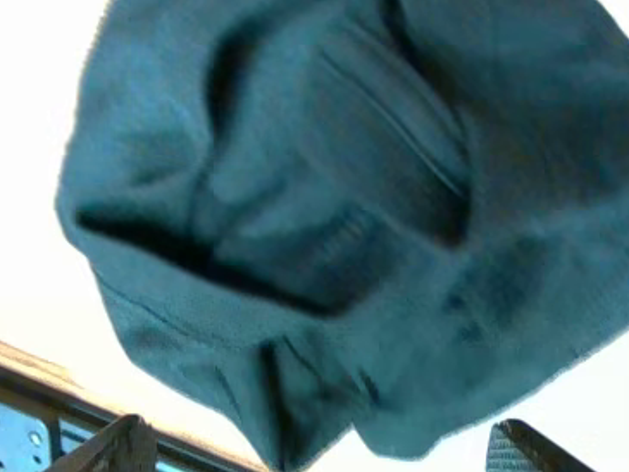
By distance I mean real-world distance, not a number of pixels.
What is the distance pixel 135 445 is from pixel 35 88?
239mm

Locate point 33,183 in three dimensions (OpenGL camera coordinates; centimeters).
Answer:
(-14.8, 2.8, -29.6)

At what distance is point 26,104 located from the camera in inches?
10.92

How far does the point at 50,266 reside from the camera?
31.5 centimetres

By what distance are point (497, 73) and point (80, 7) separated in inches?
7.16

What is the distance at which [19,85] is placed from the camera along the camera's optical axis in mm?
275

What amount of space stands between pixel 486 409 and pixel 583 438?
6.6cm

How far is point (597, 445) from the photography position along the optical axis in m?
0.245

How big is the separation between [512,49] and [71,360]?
0.297m

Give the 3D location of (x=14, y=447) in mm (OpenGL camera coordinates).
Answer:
(-186, -131, -346)

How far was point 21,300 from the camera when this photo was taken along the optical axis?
1.095ft

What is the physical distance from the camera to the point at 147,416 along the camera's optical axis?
33.5 centimetres

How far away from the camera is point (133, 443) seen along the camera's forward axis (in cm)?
8.6

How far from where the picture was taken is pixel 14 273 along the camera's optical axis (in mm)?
326

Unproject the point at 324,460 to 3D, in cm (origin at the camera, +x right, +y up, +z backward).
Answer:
(0.6, -12.2, -30.0)

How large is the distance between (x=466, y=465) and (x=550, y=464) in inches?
8.68

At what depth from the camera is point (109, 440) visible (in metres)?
0.080
